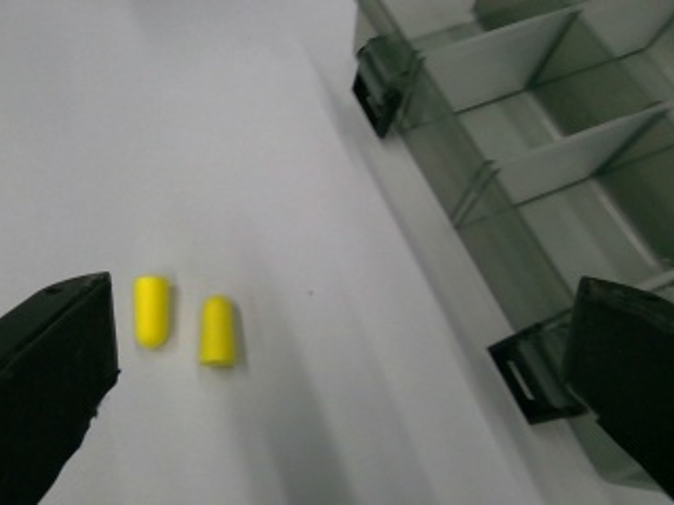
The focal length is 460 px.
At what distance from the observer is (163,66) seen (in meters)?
0.21

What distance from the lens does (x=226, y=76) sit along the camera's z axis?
0.21 m

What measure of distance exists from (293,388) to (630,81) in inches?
6.08

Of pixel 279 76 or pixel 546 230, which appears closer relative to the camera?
pixel 546 230

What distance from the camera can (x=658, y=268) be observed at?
0.585ft

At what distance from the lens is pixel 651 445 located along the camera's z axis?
75 mm

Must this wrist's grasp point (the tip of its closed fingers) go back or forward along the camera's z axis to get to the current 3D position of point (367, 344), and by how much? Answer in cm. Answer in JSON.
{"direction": "forward", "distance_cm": 5.1}

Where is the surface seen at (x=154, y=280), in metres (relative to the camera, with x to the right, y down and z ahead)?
(-0.065, 0.010, 0.156)

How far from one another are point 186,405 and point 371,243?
90mm

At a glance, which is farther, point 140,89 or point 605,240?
point 140,89

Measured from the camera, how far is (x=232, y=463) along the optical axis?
0.481 feet

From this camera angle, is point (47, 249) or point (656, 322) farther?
point (47, 249)

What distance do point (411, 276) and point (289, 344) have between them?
0.170ft

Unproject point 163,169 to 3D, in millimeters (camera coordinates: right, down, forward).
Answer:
(-73, -35, 187)

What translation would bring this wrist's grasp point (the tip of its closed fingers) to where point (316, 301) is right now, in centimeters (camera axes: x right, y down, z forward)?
(-0.5, 1.2, 5.6)

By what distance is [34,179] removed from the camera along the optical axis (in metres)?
0.18

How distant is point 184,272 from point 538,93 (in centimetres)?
16.6

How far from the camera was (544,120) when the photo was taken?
7.99 inches

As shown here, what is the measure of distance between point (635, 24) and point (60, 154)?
0.810 ft

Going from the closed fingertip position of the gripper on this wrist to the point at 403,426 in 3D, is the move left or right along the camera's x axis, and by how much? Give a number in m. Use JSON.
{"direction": "right", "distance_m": 0.024}

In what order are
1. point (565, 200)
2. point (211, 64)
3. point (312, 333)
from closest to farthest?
point (312, 333)
point (565, 200)
point (211, 64)

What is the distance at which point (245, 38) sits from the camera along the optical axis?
0.22 meters

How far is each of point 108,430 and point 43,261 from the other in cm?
7.1

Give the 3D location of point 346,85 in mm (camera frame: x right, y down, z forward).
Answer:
(4, -76, 208)

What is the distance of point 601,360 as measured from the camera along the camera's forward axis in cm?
8.2

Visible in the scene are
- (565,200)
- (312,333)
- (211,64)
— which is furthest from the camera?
(211,64)

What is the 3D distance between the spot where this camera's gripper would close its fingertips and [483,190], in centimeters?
6.3
